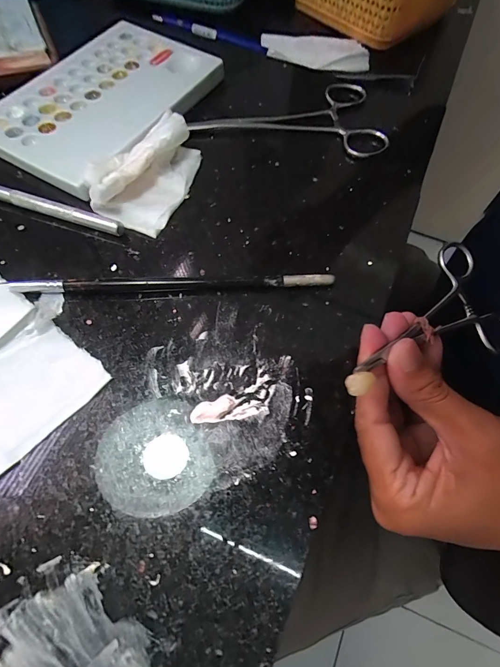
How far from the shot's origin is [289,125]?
0.231 meters

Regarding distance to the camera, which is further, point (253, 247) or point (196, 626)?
point (253, 247)

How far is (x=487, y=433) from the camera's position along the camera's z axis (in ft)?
0.390

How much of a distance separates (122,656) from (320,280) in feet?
0.588

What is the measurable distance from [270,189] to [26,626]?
24.0 cm

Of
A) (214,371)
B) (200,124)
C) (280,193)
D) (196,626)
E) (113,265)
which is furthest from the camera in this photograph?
(200,124)

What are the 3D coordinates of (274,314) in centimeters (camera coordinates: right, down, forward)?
(1.4, -0.9, 16.6)

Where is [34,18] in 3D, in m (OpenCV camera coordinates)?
(-0.164, -0.240, 0.278)

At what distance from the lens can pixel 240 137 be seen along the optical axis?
0.753 feet

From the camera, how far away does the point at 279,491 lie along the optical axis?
0.414 feet

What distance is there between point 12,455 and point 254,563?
0.111 m

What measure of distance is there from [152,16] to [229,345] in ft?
1.182

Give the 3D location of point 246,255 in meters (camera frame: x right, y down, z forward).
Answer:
(-0.001, -0.044, 0.184)

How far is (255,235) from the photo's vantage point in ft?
0.627

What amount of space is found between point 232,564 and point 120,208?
0.194 meters

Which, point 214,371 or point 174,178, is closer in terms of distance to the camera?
point 214,371

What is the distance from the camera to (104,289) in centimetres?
17.0

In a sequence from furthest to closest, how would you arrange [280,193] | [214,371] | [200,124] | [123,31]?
[123,31] > [200,124] > [280,193] > [214,371]

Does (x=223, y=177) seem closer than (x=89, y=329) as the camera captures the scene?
No

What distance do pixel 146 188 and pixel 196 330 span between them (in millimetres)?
104

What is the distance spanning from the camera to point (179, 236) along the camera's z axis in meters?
0.191

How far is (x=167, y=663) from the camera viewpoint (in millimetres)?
102

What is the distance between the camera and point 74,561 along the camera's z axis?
0.118 metres
